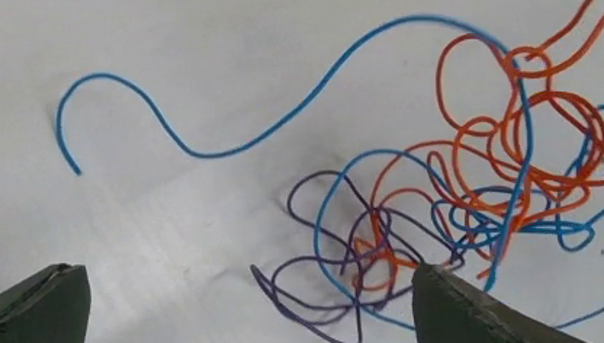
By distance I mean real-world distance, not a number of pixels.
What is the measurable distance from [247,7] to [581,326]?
25.0cm

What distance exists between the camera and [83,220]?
0.249m

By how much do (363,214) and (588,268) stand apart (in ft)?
0.491

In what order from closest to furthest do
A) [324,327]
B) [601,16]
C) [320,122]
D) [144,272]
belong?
[144,272]
[324,327]
[320,122]
[601,16]

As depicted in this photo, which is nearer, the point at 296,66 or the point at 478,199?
the point at 296,66

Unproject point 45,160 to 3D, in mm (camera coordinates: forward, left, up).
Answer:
(247, 104, 5)

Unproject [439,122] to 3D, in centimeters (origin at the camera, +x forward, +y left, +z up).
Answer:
(33.9, -7.1, 2.5)

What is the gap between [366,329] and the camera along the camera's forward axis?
295mm

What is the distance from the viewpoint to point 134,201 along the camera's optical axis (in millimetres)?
259

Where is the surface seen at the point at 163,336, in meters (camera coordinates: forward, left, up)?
(0.253, 0.058, -0.068)

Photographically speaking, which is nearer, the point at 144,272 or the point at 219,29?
the point at 144,272

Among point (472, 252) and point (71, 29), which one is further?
point (472, 252)

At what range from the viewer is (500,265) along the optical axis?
0.338 m

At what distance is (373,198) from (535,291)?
0.359 feet

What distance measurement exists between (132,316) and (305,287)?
8.0cm

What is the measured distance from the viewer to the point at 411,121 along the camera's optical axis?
331mm

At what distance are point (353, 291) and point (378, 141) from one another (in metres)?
0.076

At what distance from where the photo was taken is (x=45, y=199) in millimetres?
244

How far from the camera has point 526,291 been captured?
0.343 meters

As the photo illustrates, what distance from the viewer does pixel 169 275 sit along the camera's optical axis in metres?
0.259

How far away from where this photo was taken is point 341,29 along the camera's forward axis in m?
0.324

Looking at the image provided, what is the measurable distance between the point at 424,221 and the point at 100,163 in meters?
0.162

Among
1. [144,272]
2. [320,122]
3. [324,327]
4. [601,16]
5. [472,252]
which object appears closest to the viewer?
[144,272]
